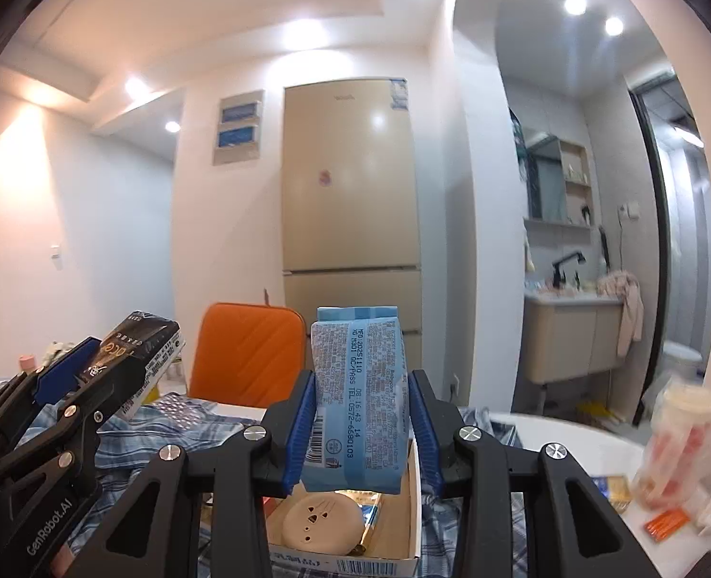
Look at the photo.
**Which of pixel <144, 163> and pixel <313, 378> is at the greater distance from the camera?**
Pixel <144, 163>

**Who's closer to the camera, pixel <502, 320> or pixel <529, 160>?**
Pixel <502, 320>

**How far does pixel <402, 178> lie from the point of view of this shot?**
1.047 m

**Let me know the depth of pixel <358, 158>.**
1.044 m

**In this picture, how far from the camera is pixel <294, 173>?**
1.057 m

